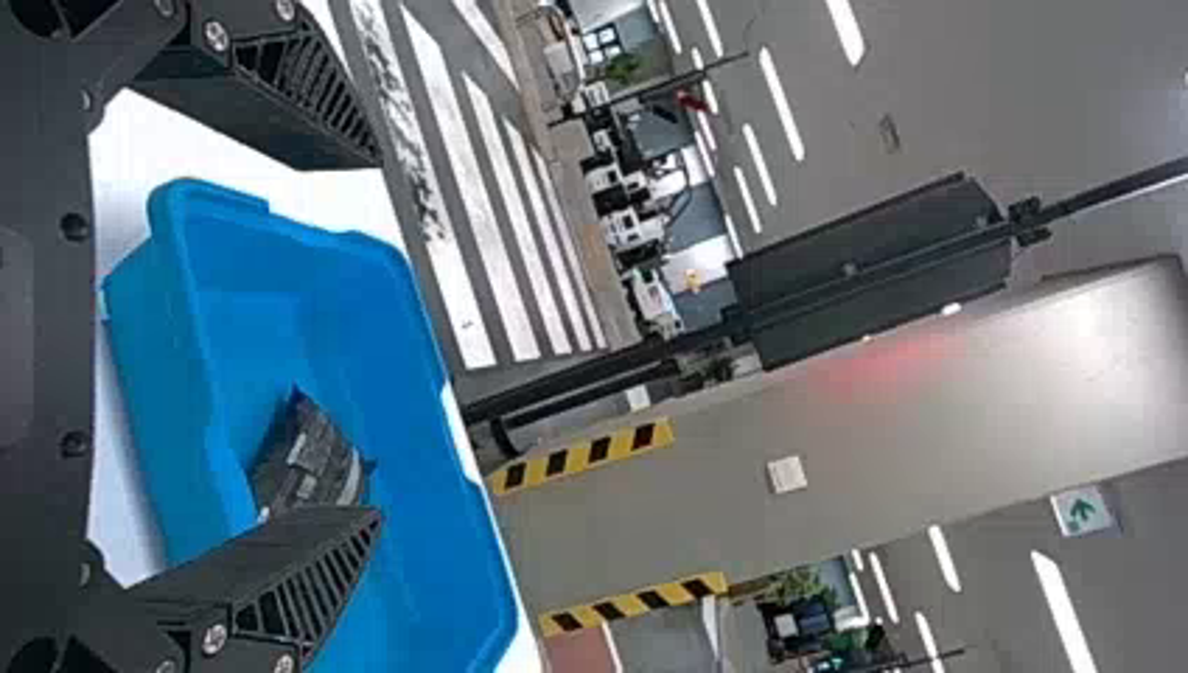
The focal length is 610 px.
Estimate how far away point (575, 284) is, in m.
6.093
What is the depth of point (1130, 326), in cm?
217.4
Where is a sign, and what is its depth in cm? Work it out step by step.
Pixel: (1082, 508)
Opposite edges: (1057, 517), (1109, 505)
Apparent size = sqrt((1109 - 1057)**2 + (517 - 505)**2) = 53 px
Actual size ~ 24.7 cm
Distance from the camera = focal length * actual size / apparent size = 610 * 24.7 / 53 = 284.3 cm
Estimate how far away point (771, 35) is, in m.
6.317
